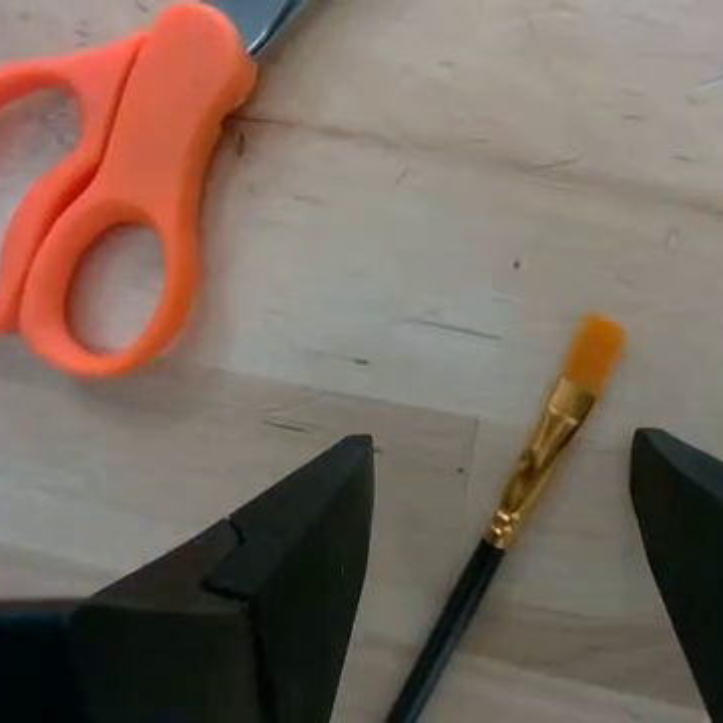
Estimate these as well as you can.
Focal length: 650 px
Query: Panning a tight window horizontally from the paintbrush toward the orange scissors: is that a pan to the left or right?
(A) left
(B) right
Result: A
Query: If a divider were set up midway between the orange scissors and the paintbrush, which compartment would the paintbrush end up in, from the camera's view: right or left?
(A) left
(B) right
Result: B
